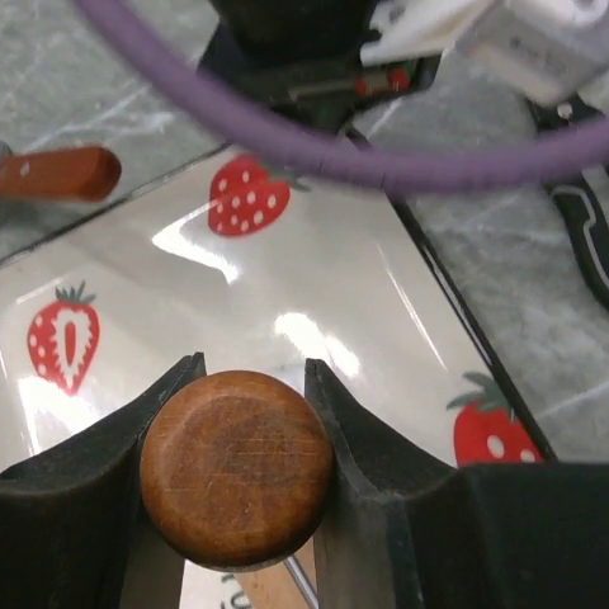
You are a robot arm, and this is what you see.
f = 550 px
Width-wise, the wooden knob at (235,456) comes in at 0.030 meters.
The distance from the camera to the wooden knob at (235,456) comes out to 0.087 meters.
